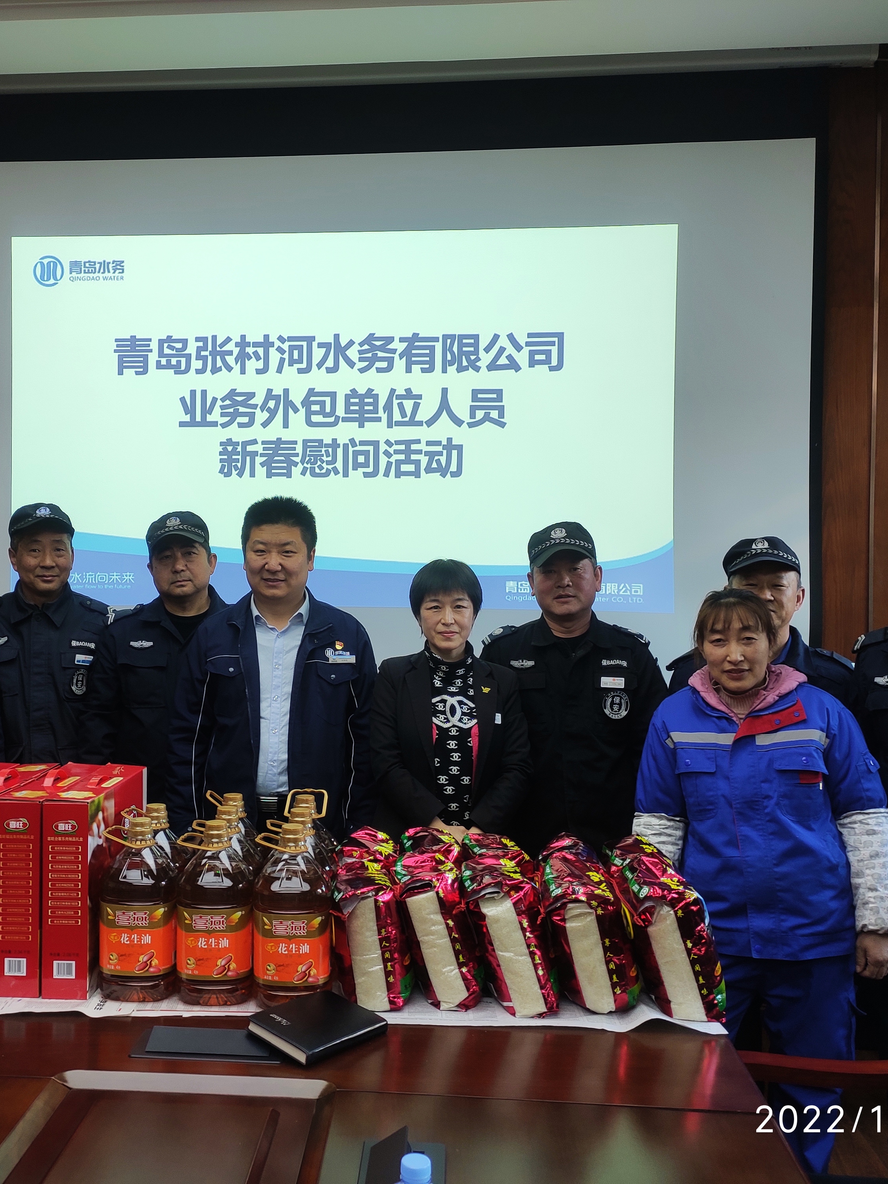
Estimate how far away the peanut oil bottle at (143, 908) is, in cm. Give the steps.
Edges: (139, 816), (137, 1001)
Actual size: about 36.6 cm
Apparent size = sqrt((139 - 137)^2 + (1001 - 816)^2) = 185 px
Focal length: about 1140 px
Distance from the camera = focal length * actual size / apparent size = 1140 * 36.6 / 185 = 225.5 cm
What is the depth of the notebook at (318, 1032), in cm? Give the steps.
Edges: (248, 1029), (387, 1023)
Actual size: about 25.0 cm
Apparent size = sqrt((387 - 248)^2 + (1029 - 1023)^2) = 139 px
Distance from the camera = focal length * actual size / apparent size = 1140 * 25.0 / 139 = 205.0 cm
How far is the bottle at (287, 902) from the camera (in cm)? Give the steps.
Edges: (292, 822), (292, 998)
Actual size: about 34.5 cm
Apparent size = 998 - 822 = 176 px
Distance from the camera = focal length * actual size / apparent size = 1140 * 34.5 / 176 = 223.5 cm
